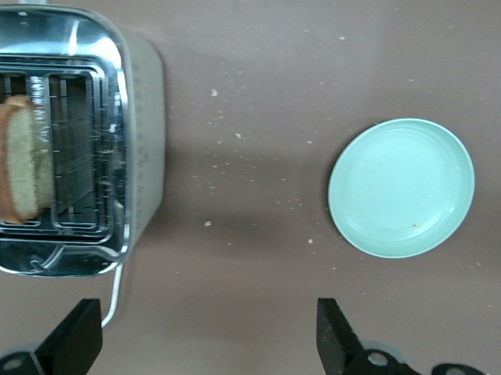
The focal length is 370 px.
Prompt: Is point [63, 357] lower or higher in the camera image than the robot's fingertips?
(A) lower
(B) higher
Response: A

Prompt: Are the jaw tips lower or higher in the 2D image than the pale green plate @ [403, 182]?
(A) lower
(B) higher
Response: A

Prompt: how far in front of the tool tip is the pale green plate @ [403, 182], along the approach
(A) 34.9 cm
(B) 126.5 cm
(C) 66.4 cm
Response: A

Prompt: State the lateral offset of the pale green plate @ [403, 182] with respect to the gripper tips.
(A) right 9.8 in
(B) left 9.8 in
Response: A

